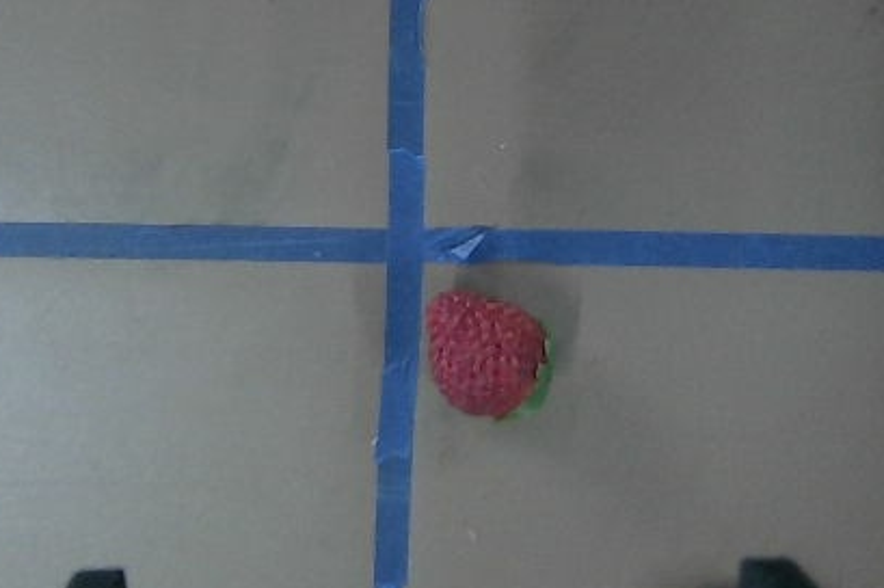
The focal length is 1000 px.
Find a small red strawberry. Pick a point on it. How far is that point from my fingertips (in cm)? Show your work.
Where the fingertips would meet: pixel (427, 587), depth ~ 16.0 cm
Small red strawberry: pixel (489, 351), depth ~ 25.6 cm
Forward = object depth - fingertip depth = 25.6 - 16.0 = 9.6 cm
Right of the fingertips ~ 2.3 cm
Down from the fingertips ~ -2.6 cm
Total distance = sqrt(forward**2 + right**2 + down**2) = sqrt(9.6**2 + 2.3**2 + (-2.6)**2) = 10.2 cm
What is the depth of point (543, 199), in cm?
27.8
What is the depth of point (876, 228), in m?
0.278
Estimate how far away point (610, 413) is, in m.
0.288
